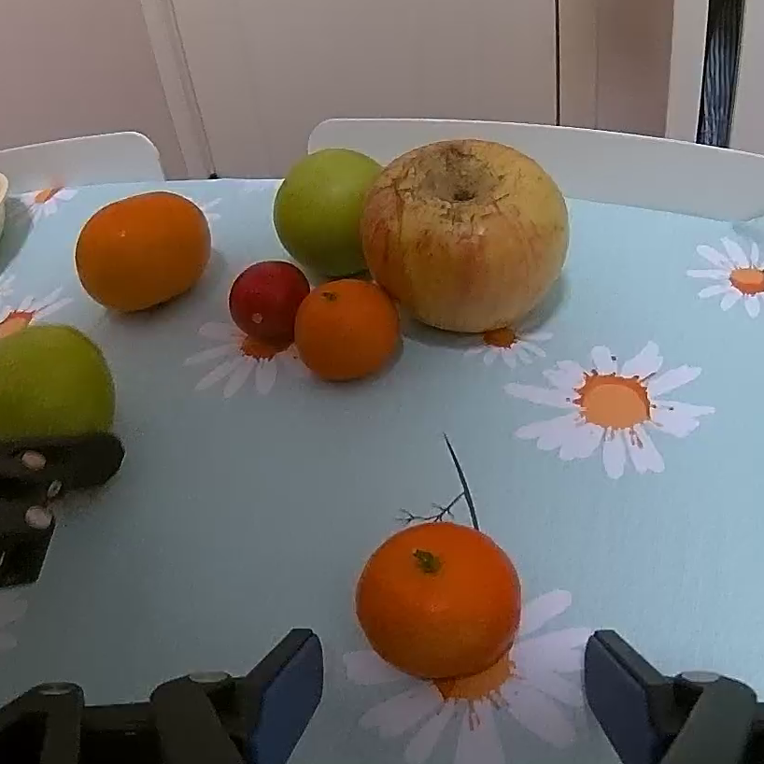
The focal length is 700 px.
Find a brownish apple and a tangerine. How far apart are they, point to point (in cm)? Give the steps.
Brownish apple: pixel (462, 222), depth ≈ 21.1 cm
Tangerine: pixel (436, 594), depth ≈ 15.5 cm
Offset in the image plane ≈ 10.7 cm
Depth offset = 21.1 - 15.5 = 5.6 cm
Total distance = √(offset in the image plane² + depth offset²) = √(10.7² + 5.6²) = 12.1 cm
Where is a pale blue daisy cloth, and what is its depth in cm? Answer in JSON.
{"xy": [696, 455], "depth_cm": 21.0}
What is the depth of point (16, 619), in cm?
18.8
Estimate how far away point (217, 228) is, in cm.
32.5
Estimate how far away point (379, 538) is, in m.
0.200
